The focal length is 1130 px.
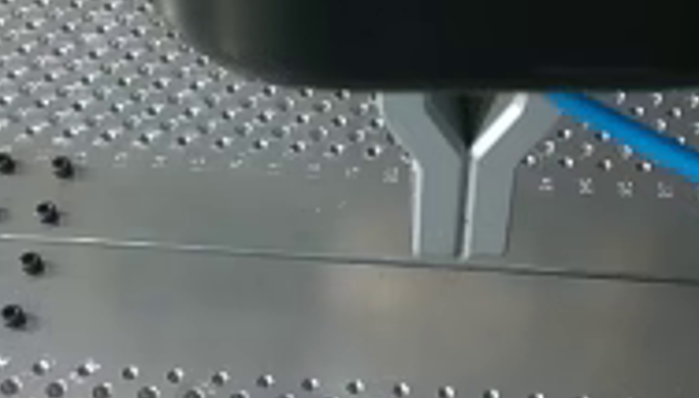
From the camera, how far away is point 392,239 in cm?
55.2

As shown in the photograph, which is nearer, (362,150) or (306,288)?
(306,288)

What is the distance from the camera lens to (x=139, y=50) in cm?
63.6

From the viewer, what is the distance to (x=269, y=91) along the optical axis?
24.39 inches

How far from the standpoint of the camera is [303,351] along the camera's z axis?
51.2cm

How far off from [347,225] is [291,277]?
0.041 meters

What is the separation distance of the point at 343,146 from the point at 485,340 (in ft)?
0.443

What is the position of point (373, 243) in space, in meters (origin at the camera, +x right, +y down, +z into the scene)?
(0.012, 0.022, 0.551)

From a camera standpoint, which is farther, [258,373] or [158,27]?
[158,27]

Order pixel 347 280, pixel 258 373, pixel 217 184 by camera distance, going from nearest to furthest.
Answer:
pixel 258 373 → pixel 347 280 → pixel 217 184

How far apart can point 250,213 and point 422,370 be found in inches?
4.74

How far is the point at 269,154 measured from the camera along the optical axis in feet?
1.924

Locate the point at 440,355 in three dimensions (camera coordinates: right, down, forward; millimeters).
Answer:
(41, 71, 510)

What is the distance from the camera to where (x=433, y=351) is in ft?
1.680

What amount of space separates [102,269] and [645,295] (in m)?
0.257

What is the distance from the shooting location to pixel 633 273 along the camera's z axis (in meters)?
0.540

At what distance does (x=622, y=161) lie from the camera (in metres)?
0.584

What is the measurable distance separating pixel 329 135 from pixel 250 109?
0.151ft

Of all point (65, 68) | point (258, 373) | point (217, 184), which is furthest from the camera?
point (65, 68)

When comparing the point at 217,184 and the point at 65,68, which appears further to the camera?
the point at 65,68

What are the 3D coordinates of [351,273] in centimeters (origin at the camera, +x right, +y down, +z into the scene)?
(0.1, 3.5, 53.9)

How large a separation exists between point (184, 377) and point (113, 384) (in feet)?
0.100

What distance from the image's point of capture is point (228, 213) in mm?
562
